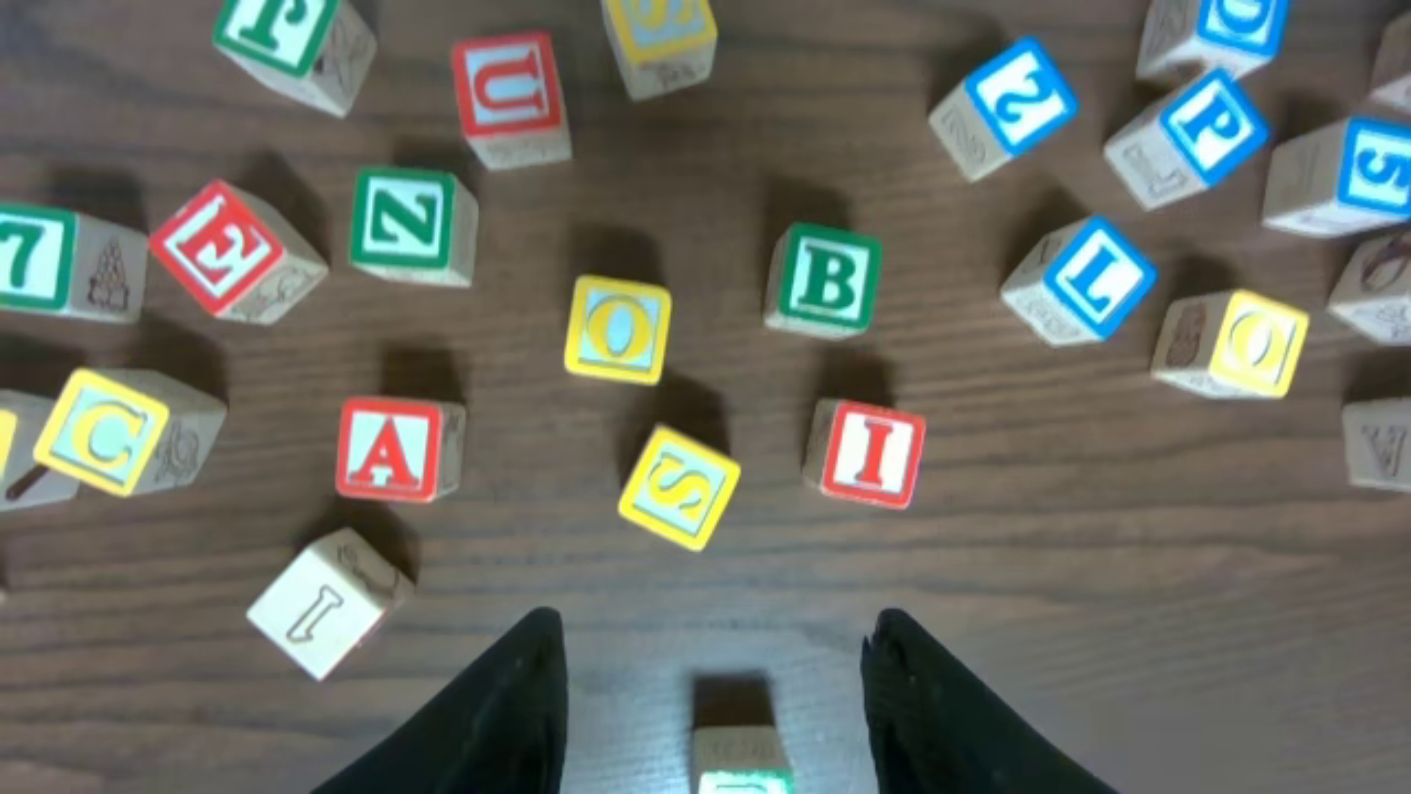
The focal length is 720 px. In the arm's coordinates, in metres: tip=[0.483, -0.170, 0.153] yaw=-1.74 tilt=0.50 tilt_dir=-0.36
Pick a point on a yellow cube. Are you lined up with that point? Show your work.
Yellow cube: at (677, 492)
Going straight down, the gripper lands at: (664, 520)
Gap right in the picture ≈ 0.005 m
Gap up in the picture ≈ 0.009 m
Picture right, in the arm's axes = (cos(yaw), sin(yaw)) = (cos(-1.74), sin(-1.74)) = (-0.168, -0.986)
Picture up, in the arm's axes = (-sin(yaw), cos(yaw)) = (0.986, -0.168)
Move = gap right · picture right + gap up · picture up = 0.005 · (-0.168, -0.986) + 0.009 · (0.986, -0.168) = (0.008, -0.006) m
Target = tip + move = (0.483, -0.170) + (0.008, -0.006) = (0.491, -0.176) m
Length of the move = √(0.008² + (-0.006)²) = 0.010 m
Lined up (within 0.02 m)? 0.010 < 0.02, so yes
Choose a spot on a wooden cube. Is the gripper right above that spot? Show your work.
Wooden cube: at (340, 587)
Going straight down, the gripper lands at: (664, 520)
Gap right in the picture ≈ -0.096 m
Gap up in the picture ≈ -0.019 m
Picture right, in the arm's axes = (cos(yaw), sin(yaw)) = (cos(-1.74), sin(-1.74)) = (-0.168, -0.986)
Picture up, in the arm's axes = (-sin(yaw), cos(yaw)) = (0.986, -0.168)
Move = gap right · picture right + gap up · picture up = -0.096 · (-0.168, -0.986) + (-0.019) · (0.986, -0.168) = (-0.003, 0.098) m
Target = tip + move = (0.483, -0.170) + (-0.003, 0.098) = (0.480, -0.072) m
Length of the move = √((-0.003)² + 0.098²) = 0.098 m
Lined up (within 0.02 m)? 0.098 ≥ 0.02, so no
